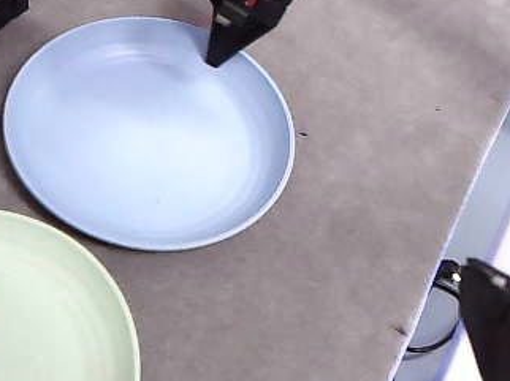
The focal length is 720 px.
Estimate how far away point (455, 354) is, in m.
0.47
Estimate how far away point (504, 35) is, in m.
0.66
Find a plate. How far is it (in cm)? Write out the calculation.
Pixel: (156, 149)
Endpoints: (5, 134), (293, 134)
Apparent span = 293 − 5 = 288 px
Actual span ≈ 20.3 cm
Depth = focal length × actual span / apparent span = 720 × 20.3 / 288 = 50.8 cm
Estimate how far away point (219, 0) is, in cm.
50.5
